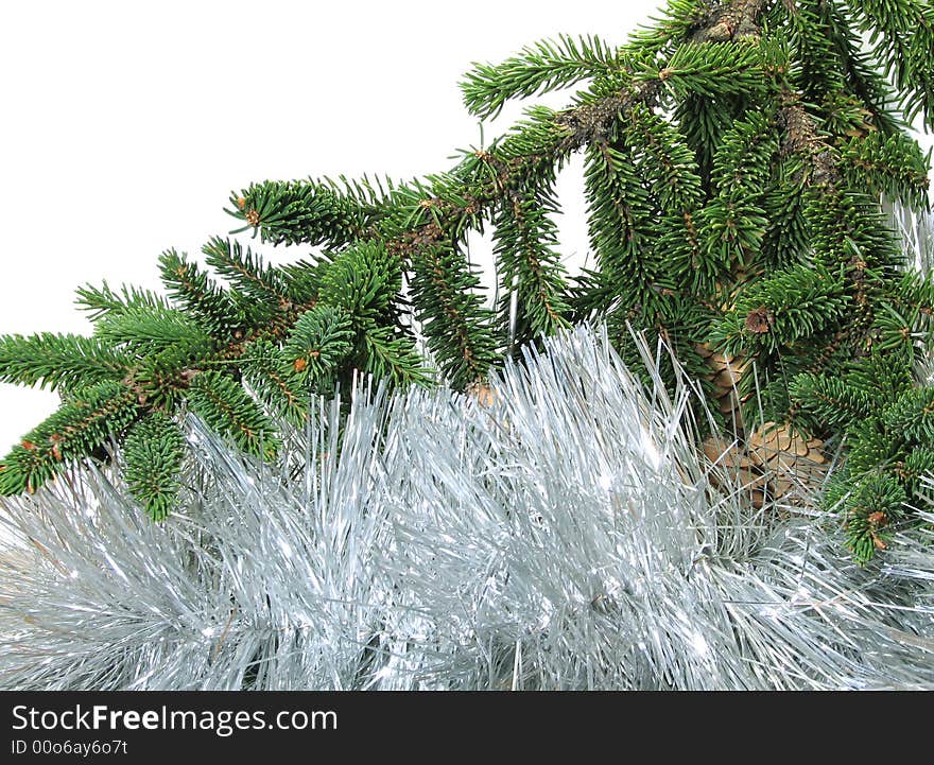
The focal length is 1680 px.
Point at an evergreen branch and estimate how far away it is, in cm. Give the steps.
Position in the image: (530, 266)
Edge pixels: (523, 192), (532, 338)
Size in pixels = sqrt((532 - 523)^2 + (338 - 192)^2) = 146 px
Real size: about 7.0 cm
Distance from the camera = focal length * real size / size in pixels = 1680 * 7.0 / 146 = 80.5 cm
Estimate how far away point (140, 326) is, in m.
0.750
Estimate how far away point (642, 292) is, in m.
0.820
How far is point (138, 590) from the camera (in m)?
0.788
